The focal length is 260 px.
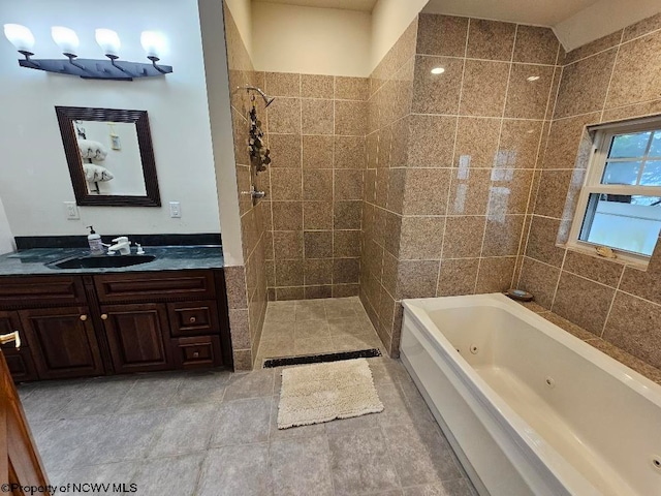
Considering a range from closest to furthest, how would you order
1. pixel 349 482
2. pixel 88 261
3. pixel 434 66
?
pixel 349 482 < pixel 434 66 < pixel 88 261

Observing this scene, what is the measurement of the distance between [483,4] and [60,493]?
3142 millimetres

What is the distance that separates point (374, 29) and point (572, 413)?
9.94ft

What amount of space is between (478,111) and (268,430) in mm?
2288

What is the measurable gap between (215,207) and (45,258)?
1.14 metres

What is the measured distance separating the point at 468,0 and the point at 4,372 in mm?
2274

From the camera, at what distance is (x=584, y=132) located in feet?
5.20

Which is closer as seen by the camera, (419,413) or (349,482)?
(349,482)

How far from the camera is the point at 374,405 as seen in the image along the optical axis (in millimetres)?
1620

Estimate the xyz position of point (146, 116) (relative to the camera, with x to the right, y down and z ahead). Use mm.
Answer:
(-1325, -947, 1885)

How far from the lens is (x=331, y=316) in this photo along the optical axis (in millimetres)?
2611

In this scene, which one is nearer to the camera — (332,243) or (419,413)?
(419,413)

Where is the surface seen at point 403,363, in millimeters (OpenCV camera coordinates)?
(550, 871, 1982)

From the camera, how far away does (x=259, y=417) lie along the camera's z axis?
155cm

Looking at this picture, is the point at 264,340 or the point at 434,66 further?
the point at 264,340

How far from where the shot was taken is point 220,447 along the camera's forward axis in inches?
54.2

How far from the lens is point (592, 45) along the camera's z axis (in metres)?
1.50

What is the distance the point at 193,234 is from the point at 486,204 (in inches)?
88.1

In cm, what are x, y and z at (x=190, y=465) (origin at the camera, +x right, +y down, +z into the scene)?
(-69, 107, 129)

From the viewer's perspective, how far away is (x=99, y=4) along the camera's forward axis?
1.70 meters

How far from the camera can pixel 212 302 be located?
173cm

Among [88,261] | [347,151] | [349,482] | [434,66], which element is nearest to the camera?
[349,482]

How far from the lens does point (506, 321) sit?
181 cm
